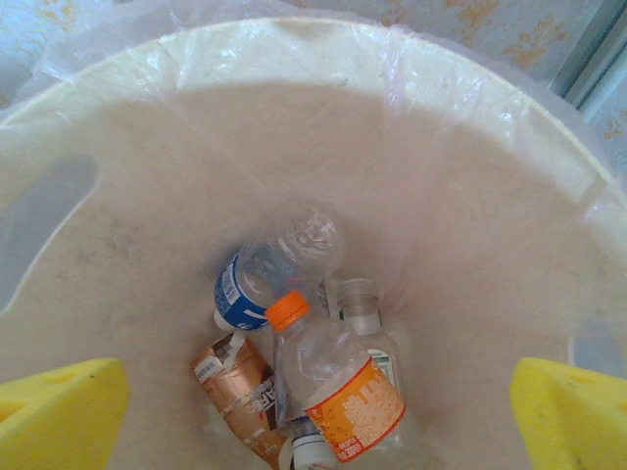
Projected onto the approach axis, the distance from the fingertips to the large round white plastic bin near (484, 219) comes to 0.106m.
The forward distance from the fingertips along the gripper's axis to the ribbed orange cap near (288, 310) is 0.136m.
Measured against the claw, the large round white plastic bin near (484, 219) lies right.
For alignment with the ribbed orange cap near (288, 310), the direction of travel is left.
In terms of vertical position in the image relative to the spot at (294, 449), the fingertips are further up.
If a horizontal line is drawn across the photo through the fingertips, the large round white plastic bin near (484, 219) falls above it.
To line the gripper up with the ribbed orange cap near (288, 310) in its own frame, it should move 0.020m to the left and 0.085m down.
